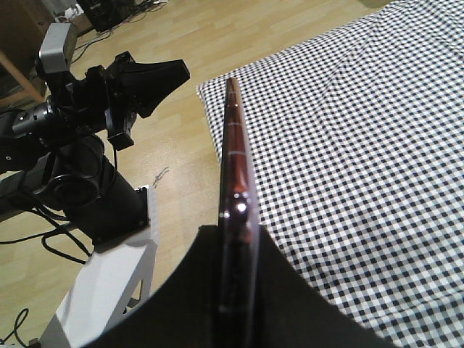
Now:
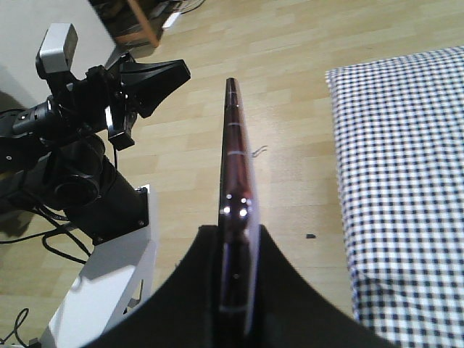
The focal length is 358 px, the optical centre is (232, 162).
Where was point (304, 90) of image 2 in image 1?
[191, 111]
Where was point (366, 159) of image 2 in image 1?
hidden
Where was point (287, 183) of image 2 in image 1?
[193, 194]
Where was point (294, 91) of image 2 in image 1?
[183, 114]
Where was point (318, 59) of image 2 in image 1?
[198, 84]
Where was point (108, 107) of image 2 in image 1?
moved
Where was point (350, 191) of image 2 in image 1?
hidden
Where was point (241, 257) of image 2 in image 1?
on the gripper
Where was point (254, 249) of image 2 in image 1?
on the gripper
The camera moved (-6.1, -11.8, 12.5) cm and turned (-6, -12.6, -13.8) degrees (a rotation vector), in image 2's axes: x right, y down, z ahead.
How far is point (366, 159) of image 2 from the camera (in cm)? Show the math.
Match in image 1: hidden, so can't triangulate
Depth: about 84.2 cm
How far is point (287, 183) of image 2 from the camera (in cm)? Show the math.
Match in image 1: (193, 194)
Lens distortion: small
Without the rotation = (193, 194) rotated by (6, 12.6, 13.8) degrees = (269, 156)
Parallax in y = 156 - 183 = -27 px
Pixels from centre = 156 - 162 = -6 px
Depth = (focal length * move down - pixels from centre * move ahead) / parallax = (358 * (-11.8) - (-6) * 12.5) / (-27) = (-4224.4 - (-75)) / (-27) = -4149.4 / (-27) = 153.7 cm
